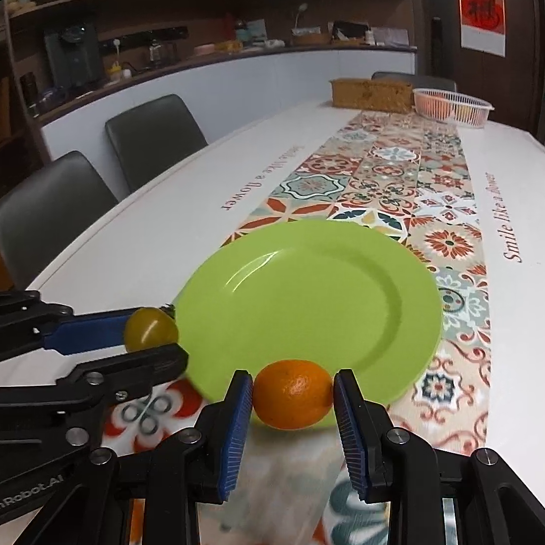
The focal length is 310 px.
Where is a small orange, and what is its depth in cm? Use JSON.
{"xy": [292, 393], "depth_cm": 11.6}
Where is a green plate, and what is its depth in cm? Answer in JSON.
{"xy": [331, 294], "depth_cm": 26.3}
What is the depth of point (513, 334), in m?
0.215
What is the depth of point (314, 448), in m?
0.177
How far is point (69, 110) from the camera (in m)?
0.641
